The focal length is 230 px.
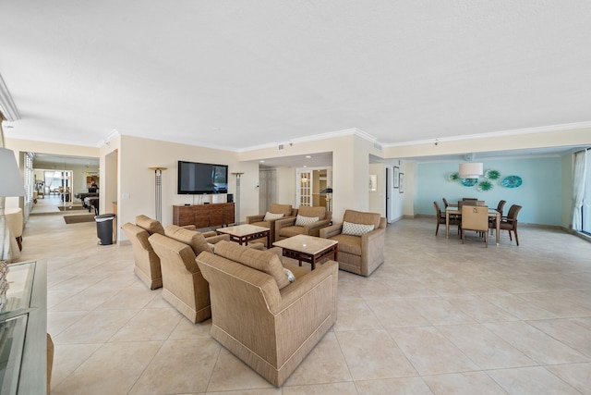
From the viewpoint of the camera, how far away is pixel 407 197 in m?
9.30

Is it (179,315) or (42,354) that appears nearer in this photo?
(42,354)

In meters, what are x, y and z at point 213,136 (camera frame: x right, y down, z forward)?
(-1.92, -1.43, 5.41)

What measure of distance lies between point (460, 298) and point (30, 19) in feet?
15.5

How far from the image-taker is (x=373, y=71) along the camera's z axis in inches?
91.7

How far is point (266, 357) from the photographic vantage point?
1.61 metres

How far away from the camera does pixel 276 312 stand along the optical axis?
1467mm

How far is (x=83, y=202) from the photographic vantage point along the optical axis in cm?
1075

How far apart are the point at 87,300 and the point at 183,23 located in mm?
3114

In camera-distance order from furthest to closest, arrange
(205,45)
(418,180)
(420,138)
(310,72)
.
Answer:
(418,180) > (420,138) > (310,72) > (205,45)

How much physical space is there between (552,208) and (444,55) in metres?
8.41

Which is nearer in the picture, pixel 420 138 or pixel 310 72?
pixel 310 72

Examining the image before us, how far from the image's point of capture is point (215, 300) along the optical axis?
6.34 ft

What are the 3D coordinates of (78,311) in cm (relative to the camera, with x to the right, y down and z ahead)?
(-232, 122, 246)

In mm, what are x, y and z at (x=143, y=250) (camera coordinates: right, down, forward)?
(-1939, 672, 2934)

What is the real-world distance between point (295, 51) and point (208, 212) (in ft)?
16.6

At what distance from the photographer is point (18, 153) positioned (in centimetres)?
576

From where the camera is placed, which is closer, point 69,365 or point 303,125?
point 69,365

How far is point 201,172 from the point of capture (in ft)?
20.5

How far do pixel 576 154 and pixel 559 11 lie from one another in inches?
274

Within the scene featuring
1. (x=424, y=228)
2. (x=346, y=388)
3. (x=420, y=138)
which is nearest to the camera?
(x=346, y=388)

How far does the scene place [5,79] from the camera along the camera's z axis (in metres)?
2.55

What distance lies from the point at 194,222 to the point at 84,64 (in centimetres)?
419
